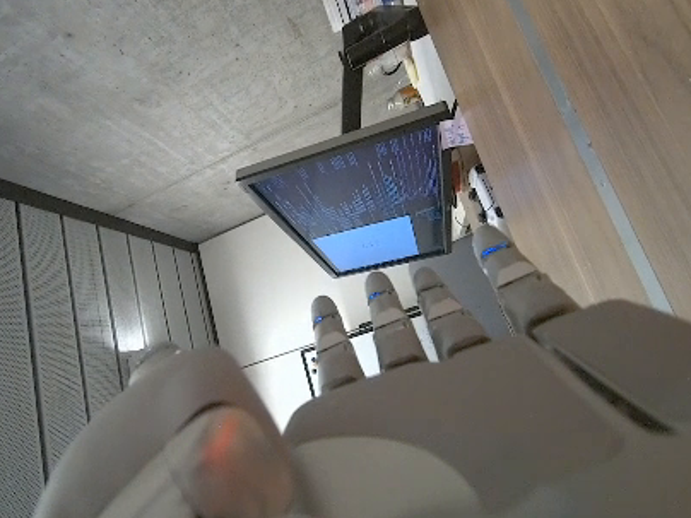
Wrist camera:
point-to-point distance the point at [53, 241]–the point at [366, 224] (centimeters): 145
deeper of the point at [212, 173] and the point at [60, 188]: point at [212, 173]
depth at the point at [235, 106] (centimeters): 150
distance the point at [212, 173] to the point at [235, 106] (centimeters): 47
